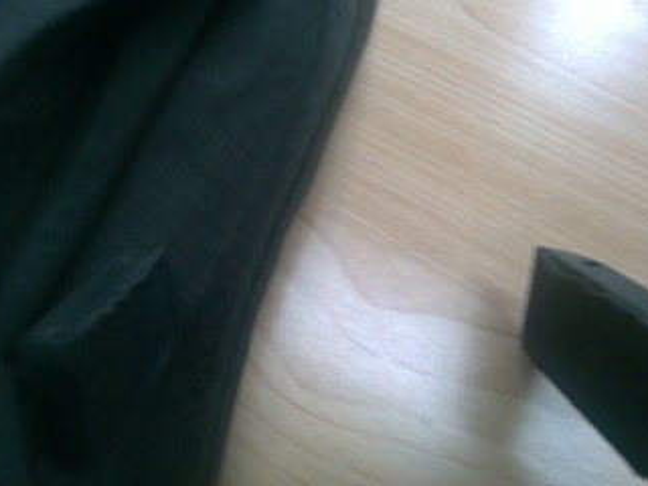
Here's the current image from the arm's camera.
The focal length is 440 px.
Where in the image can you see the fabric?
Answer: (x=63, y=152)
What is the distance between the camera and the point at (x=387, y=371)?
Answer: Looks like 0.102m.
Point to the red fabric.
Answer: I can't tell, because I don't see any red fabric.
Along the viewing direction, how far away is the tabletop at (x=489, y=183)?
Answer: The tabletop at (x=489, y=183) sits about 0.124m away.
